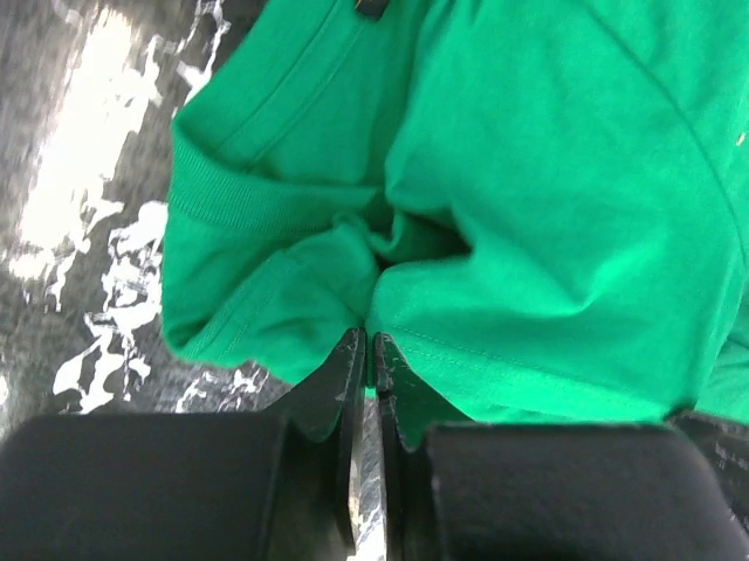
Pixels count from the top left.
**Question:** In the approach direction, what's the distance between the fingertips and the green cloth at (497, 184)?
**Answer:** approx. 5 centimeters

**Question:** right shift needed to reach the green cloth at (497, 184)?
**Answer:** yes

